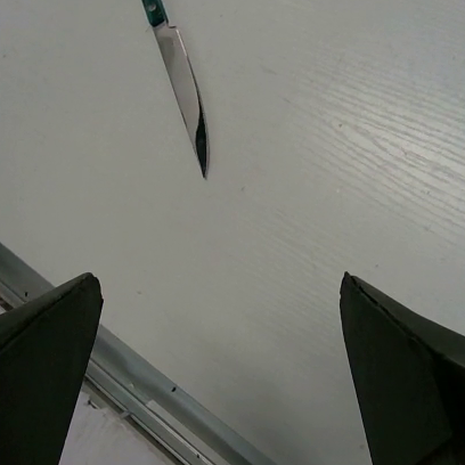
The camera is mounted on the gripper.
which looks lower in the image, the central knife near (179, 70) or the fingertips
In the image, the fingertips appear lower than the central knife near (179, 70).
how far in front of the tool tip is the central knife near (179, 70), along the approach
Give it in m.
Something like 0.205 meters.
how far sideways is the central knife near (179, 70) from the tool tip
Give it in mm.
36 millimeters left, roughly.
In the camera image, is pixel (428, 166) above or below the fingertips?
In the camera image, pixel (428, 166) is above the fingertips.
